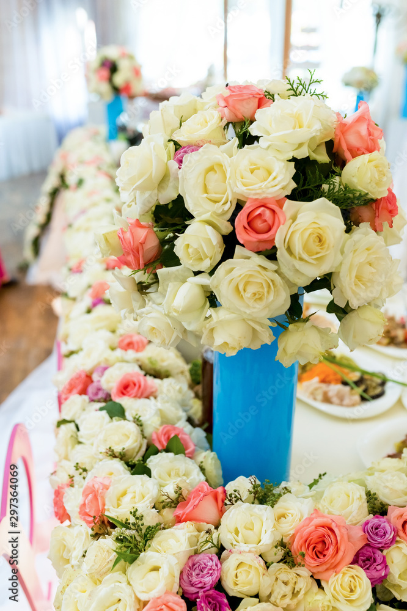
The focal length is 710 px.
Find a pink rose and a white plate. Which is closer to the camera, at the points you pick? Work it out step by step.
Pink rose: at (326, 544), depth ≈ 72.9 cm
White plate: at (364, 405), depth ≈ 117.8 cm
Depths: 72.9 < 117.8
Closer: pink rose
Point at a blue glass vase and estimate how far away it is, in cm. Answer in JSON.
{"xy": [253, 413], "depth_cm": 87.9}
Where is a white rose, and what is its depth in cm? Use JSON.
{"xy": [310, 240], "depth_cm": 68.2}
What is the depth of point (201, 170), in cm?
70.7
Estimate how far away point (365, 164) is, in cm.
71.0
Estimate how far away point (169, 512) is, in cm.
80.3
